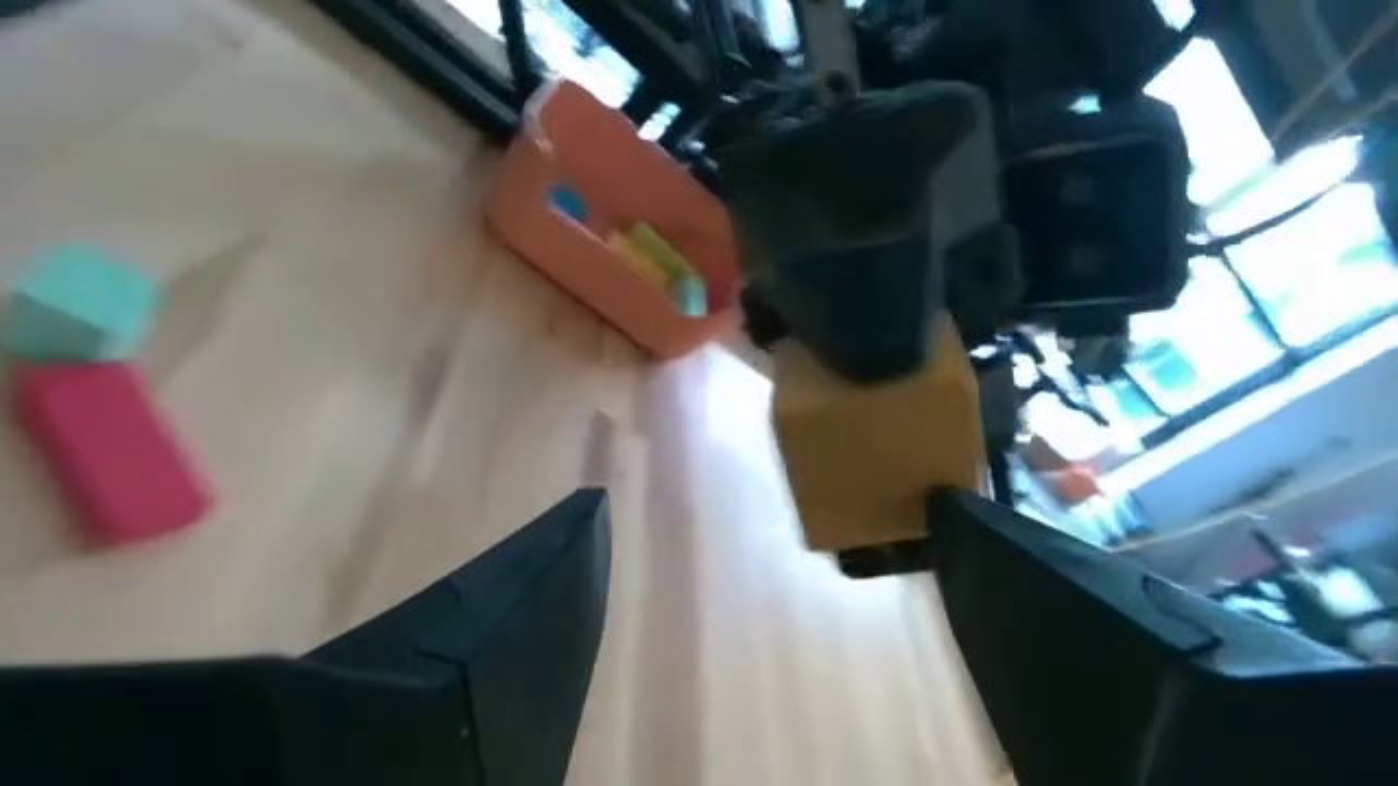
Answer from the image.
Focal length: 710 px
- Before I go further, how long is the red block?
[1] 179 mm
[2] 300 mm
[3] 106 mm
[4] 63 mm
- [4]
